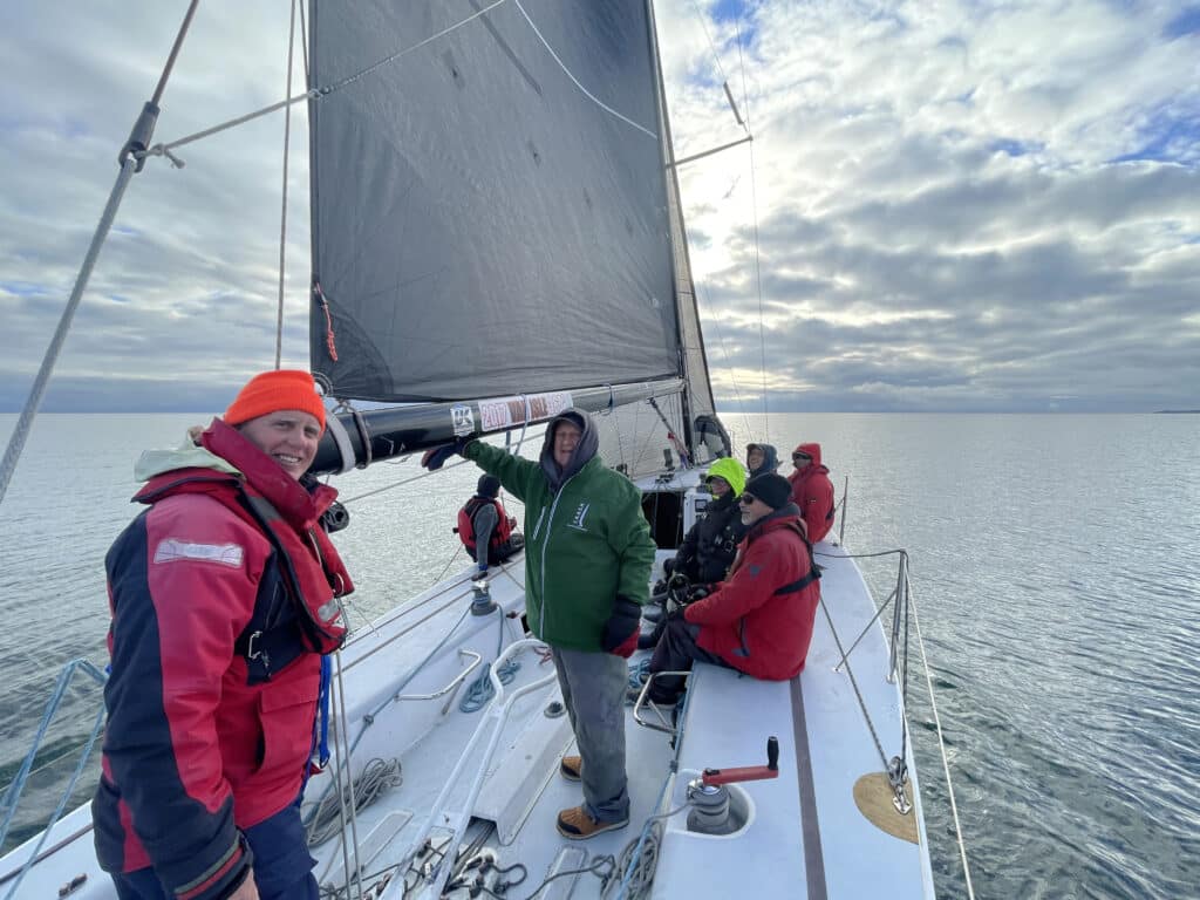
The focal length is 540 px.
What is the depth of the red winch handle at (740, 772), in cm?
163.3
